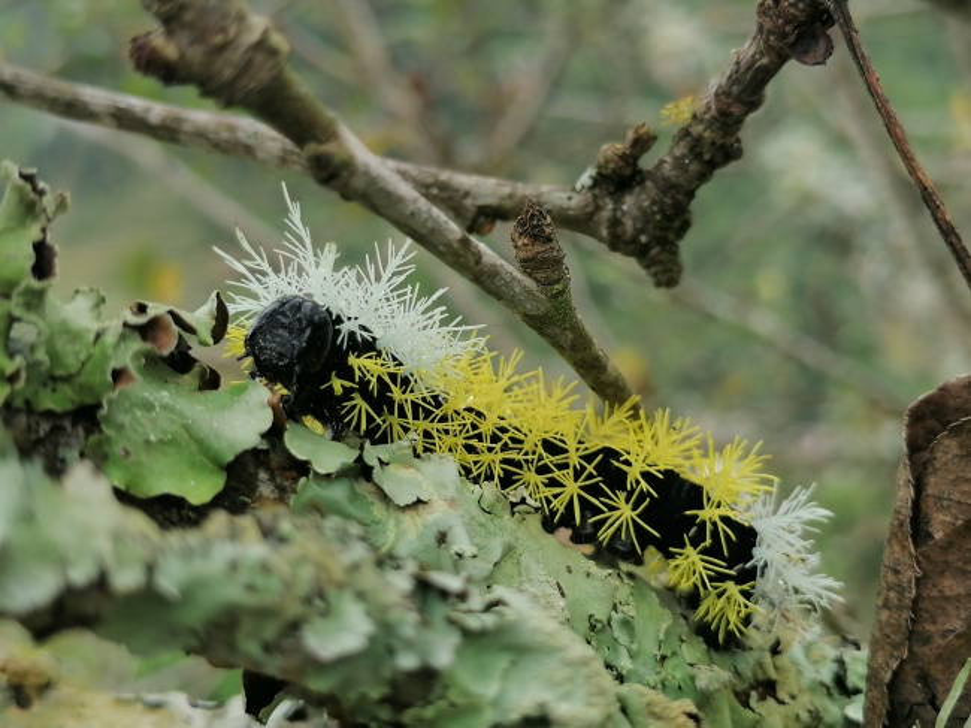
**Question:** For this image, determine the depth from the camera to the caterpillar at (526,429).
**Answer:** About 12.3 cm.

